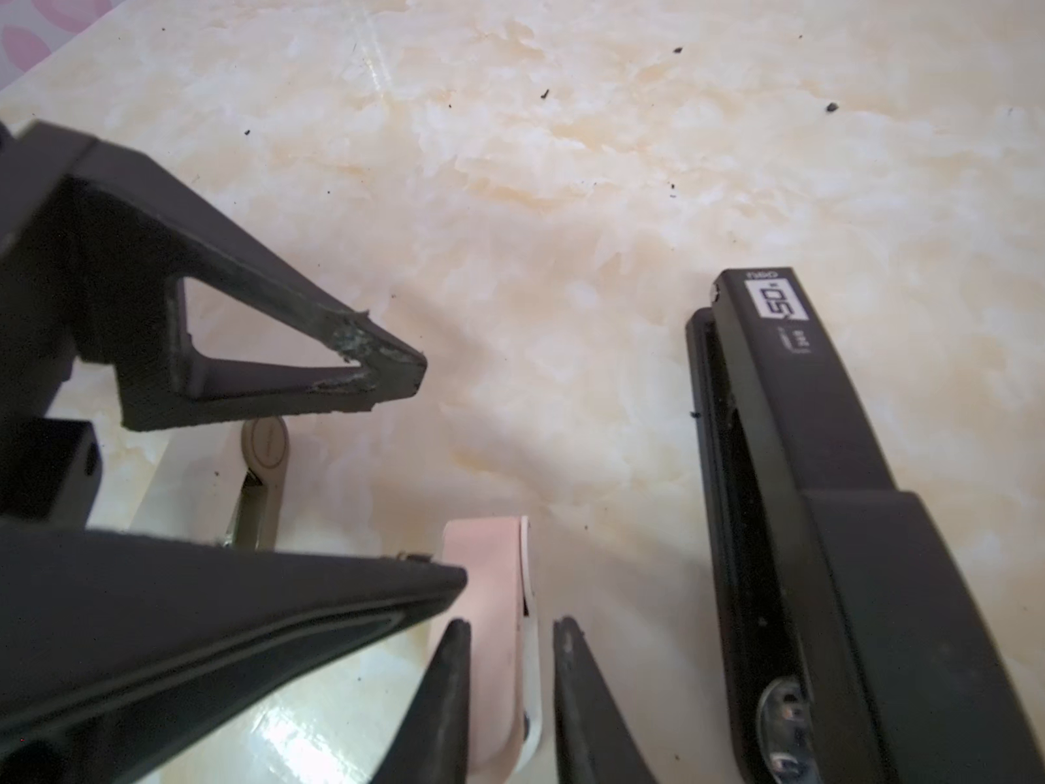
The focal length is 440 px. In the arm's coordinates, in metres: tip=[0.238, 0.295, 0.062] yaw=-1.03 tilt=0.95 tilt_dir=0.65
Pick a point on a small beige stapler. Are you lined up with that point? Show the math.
Small beige stapler: at (265, 448)
Where the gripper would land, going straight down: (510, 642)
Gap right in the picture ≈ -0.098 m
Gap up in the picture ≈ 0.061 m
Picture right, in the arm's axes = (cos(yaw), sin(yaw)) = (cos(-1.03), sin(-1.03)) = (0.515, -0.857)
Picture up, in the arm's axes = (-sin(yaw), cos(yaw)) = (0.857, 0.515)
Move = gap right × picture right + gap up × picture up = -0.098 × (0.515, -0.857) + 0.061 × (0.857, 0.515) = (0.002, 0.115) m
Goal = tip + move = (0.238, 0.295) + (0.002, 0.115) = (0.240, 0.410) m
Length of the move = √(0.002² + 0.115²) = 0.115 m
Lined up (within 0.02 m)? 0.115 ≥ 0.02, so no
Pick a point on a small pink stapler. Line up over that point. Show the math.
Small pink stapler: at (490, 596)
Where the gripper would land, going straight down: (510, 642)
Gap right in the picture ≈ -0.006 m
Gap up in the picture ≈ 0.011 m
Picture right, in the arm's axes = (cos(yaw), sin(yaw)) = (cos(-1.03), sin(-1.03)) = (0.515, -0.857)
Picture up, in the arm's axes = (-sin(yaw), cos(yaw)) = (0.857, 0.515)
Move = gap right × picture right + gap up × picture up = -0.006 × (0.515, -0.857) + 0.011 × (0.857, 0.515) = (0.006, 0.011) m
Goal = tip + move = (0.238, 0.295) + (0.006, 0.011) = (0.244, 0.306) m
Length of the move = √(0.006² + 0.011²) = 0.013 m
Lined up before the move (within 0.02 m)? 0.013 < 0.02, so yes
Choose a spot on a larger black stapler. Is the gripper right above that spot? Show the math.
Larger black stapler: at (835, 508)
Where the gripper would land, going straight down: (510, 642)
Gap right in the picture ≈ 0.074 m
Gap up in the picture ≈ 0.024 m
Picture right, in the arm's axes = (cos(yaw), sin(yaw)) = (cos(-1.03), sin(-1.03)) = (0.515, -0.857)
Picture up, in the arm's axes = (-sin(yaw), cos(yaw)) = (0.857, 0.515)
Move = gap right × picture right + gap up × picture up = 0.074 × (0.515, -0.857) + 0.024 × (0.857, 0.515) = (0.059, -0.051) m
Goal = tip + move = (0.238, 0.295) + (0.059, -0.051) = (0.297, 0.244) m
Length of the move = √(0.059² + (-0.051)²) = 0.078 m
Lined up (within 0.02 m)? 0.078 ≥ 0.02, so no
